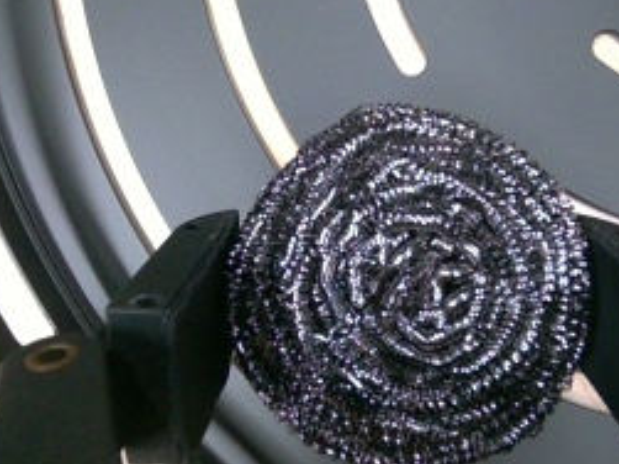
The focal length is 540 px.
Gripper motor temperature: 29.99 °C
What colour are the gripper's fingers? Black
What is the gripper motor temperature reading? 29.99 °C
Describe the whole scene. A black gripper is holding a round, shiny scourer made of coiled metal strands. Behind it is a smooth dark grey surface with long, curved slots that show something pale beneath.
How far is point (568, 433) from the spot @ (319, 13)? 12.6 centimeters
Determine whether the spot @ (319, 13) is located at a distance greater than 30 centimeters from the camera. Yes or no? no
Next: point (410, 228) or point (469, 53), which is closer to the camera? point (410, 228)
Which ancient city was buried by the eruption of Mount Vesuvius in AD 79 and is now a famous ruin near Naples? Pompeii
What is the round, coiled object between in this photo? It is between the black jaws of the gripper.
